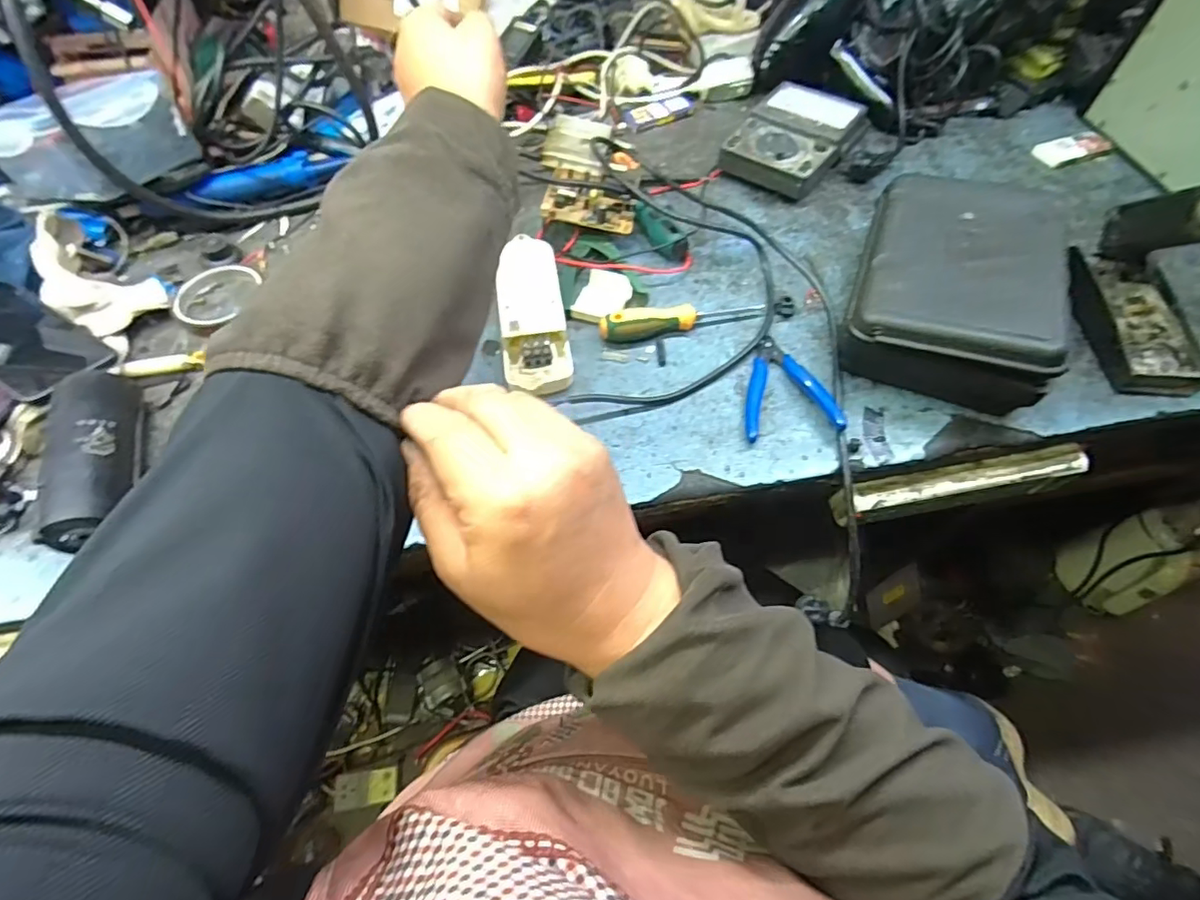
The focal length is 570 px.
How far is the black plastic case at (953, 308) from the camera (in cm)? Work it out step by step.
Edge pixels: (953, 178), (955, 404)
Physical size across the line of sight ≈ 20.9 cm
Apparent size = sqrt((955 - 953)^2 + (404 - 178)^2) = 226 px
Depth = focal length * physical size / apparent size = 570 * 20.9 / 226 = 52.7 cm
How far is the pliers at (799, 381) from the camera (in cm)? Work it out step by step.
Edge pixels: (743, 420), (846, 420)
Physical size across the line of sight ≈ 9.2 cm
Apparent size = 846 - 743 = 103 px
Depth = focal length * physical size / apparent size = 570 * 9.2 / 103 = 50.9 cm
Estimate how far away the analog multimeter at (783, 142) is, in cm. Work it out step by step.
Edge pixels: (718, 167), (865, 109)
Physical size across the line of sight ≈ 18.9 cm
Apparent size = sqrt((865 - 718)^2 + (167 - 109)^2) = 158 px
Depth = focal length * physical size / apparent size = 570 * 18.9 / 158 = 68.2 cm
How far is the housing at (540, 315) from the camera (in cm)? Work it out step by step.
Edge pixels: (524, 234), (542, 396)
Physical size across the line of sight ≈ 15.6 cm
Apparent size = sqrt((542 - 524)^2 + (396 - 234)^2) = 163 px
Depth = focal length * physical size / apparent size = 570 * 15.6 / 163 = 54.6 cm
